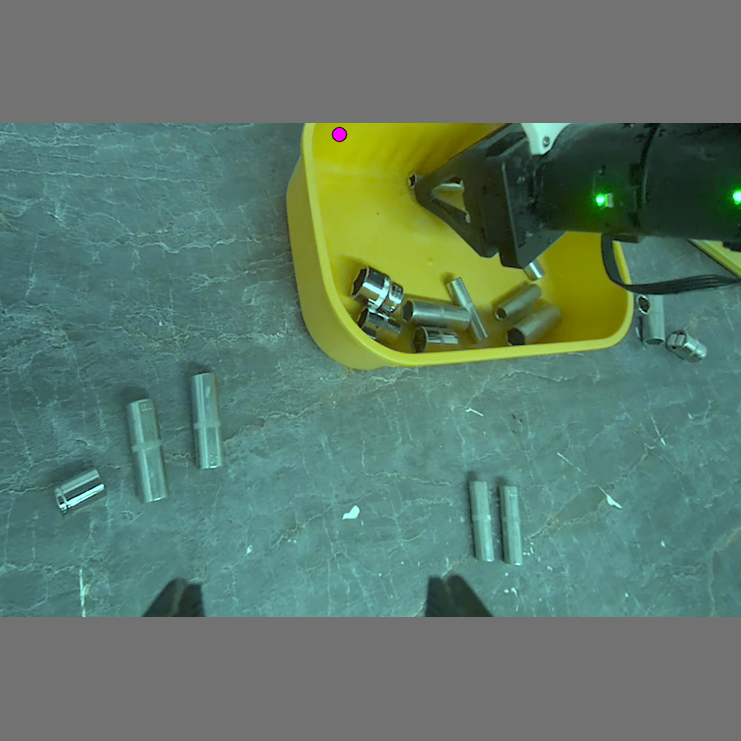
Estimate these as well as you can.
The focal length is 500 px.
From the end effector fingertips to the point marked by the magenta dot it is 28.7 cm.
